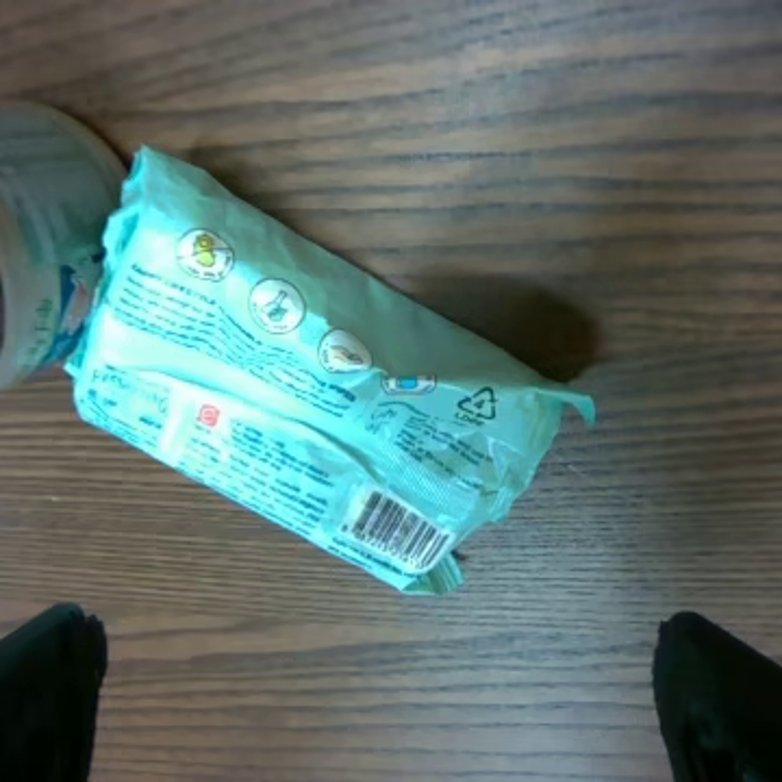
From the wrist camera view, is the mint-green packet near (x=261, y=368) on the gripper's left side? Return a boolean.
True
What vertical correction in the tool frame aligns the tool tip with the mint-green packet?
0.006 m up
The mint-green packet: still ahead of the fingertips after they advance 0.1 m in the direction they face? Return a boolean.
False
